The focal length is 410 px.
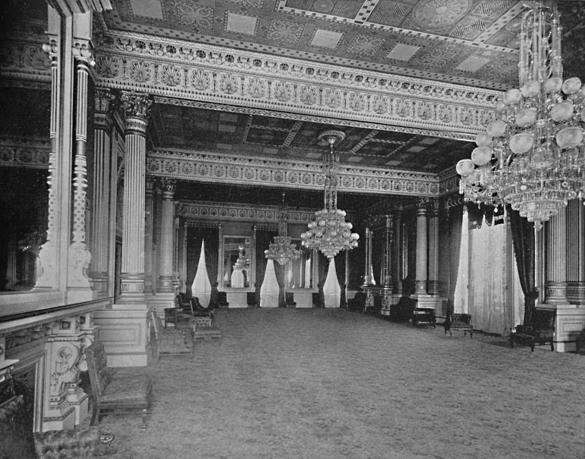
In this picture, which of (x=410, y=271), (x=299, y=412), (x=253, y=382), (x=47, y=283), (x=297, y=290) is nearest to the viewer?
(x=47, y=283)

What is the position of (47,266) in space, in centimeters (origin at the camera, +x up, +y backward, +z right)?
(-34, -379, -225)

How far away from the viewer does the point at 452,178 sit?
40.4 feet

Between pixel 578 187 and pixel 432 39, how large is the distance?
2919 millimetres

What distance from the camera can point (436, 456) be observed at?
11.1ft

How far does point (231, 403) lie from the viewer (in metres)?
4.68

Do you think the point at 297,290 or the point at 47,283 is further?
the point at 297,290

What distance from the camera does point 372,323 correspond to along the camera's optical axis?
13039 mm

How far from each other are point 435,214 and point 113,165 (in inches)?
387

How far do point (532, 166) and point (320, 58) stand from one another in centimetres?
363

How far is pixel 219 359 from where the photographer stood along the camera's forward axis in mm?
7078

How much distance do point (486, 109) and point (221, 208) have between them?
488 inches

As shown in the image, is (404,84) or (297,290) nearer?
(404,84)

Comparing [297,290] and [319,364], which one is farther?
[297,290]

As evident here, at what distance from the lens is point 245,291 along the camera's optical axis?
18.2 metres

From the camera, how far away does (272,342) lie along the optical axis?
9031 mm

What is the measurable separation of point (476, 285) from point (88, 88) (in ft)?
35.2

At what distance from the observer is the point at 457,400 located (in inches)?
193

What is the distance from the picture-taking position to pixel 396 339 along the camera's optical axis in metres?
9.76

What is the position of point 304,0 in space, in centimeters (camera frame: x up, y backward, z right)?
(292, -525, 16)

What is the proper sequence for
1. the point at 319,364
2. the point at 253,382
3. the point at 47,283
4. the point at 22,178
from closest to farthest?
the point at 22,178 → the point at 47,283 → the point at 253,382 → the point at 319,364

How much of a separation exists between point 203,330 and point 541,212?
650 centimetres

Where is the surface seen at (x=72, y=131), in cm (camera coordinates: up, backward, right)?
(100, -421, -225)
